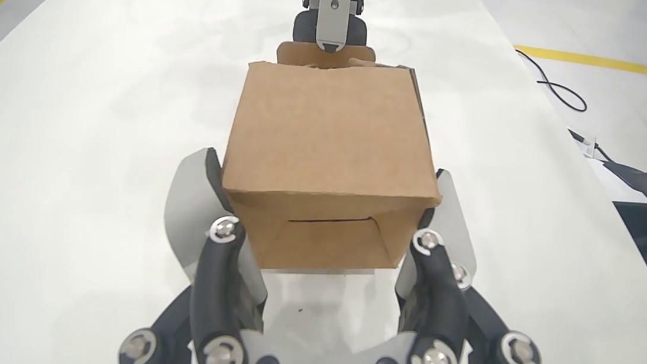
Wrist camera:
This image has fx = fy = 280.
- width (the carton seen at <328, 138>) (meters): 0.08
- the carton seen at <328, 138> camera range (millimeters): 119
